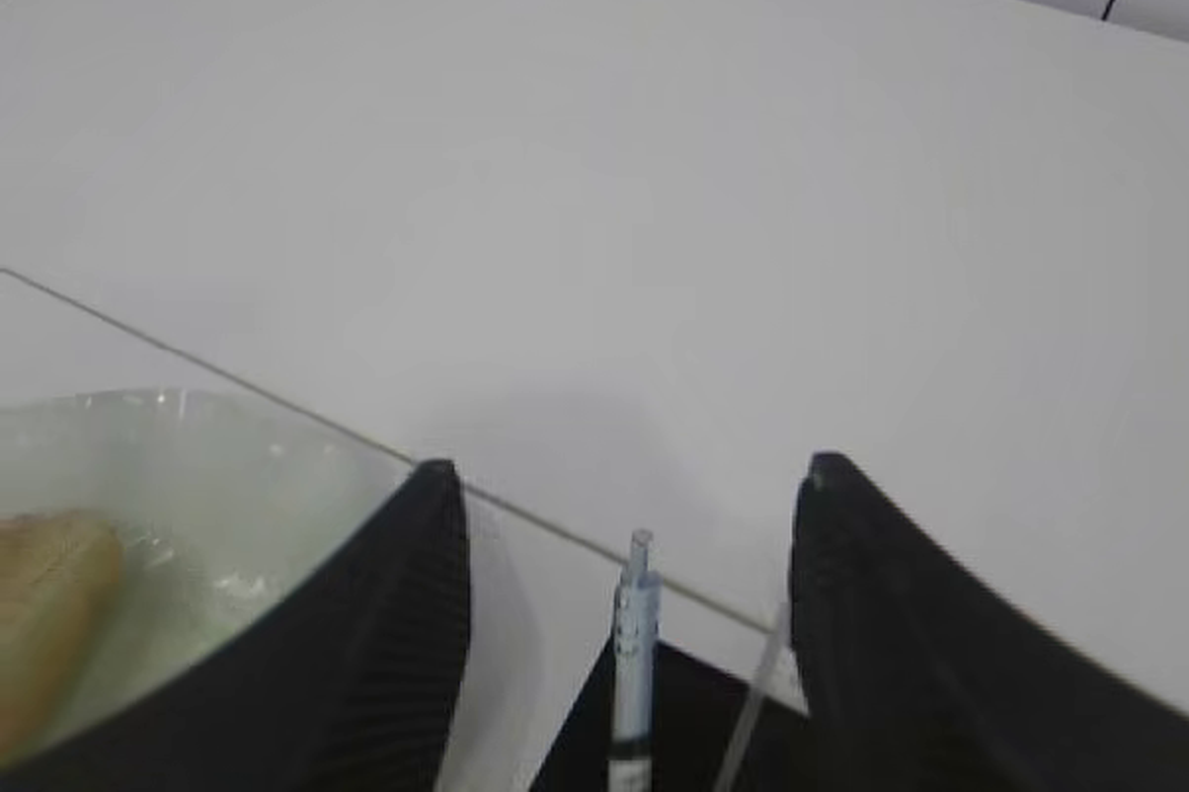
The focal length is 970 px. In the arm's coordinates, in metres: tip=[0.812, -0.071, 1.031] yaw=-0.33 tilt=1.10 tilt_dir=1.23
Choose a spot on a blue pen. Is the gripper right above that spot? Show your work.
Blue pen: at (633, 654)
Spot straight below the gripper: (601, 772)
Offset right in the image ≈ 0.007 m
Offset up in the image ≈ 0.023 m
Image right, in the arm's axes = (cos(yaw), sin(yaw)) = (cos(-0.33), sin(-0.33)) = (0.946, -0.324)
Image up, in the arm's axes = (-sin(yaw), cos(yaw)) = (0.324, 0.946)
Move = offset right × image right + offset up × image up = 0.007 × (0.946, -0.324) + 0.023 × (0.324, 0.946) = (0.014, 0.019) m
Target = tip + move = (0.812, -0.071) + (0.014, 0.019) = (0.826, -0.052) m
Distance to move = √(0.014² + 0.019²) = 0.024 m
Lined up (within 0.02 m)? 0.024 ≥ 0.02, so no
